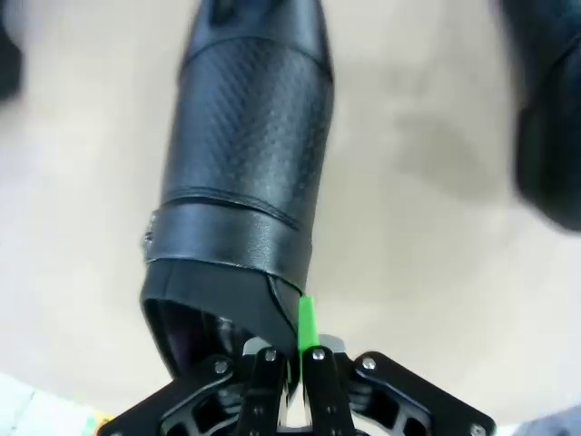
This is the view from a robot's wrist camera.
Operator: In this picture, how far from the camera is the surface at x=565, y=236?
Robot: 21 cm.
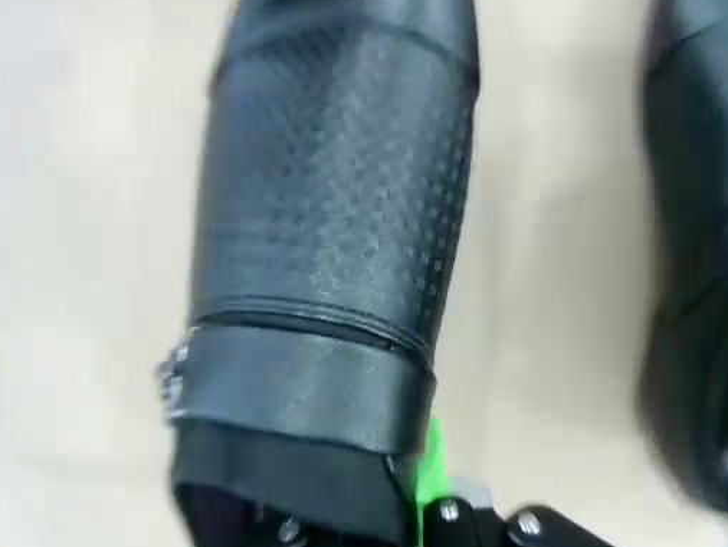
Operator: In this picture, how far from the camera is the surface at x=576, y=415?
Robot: 26 cm.
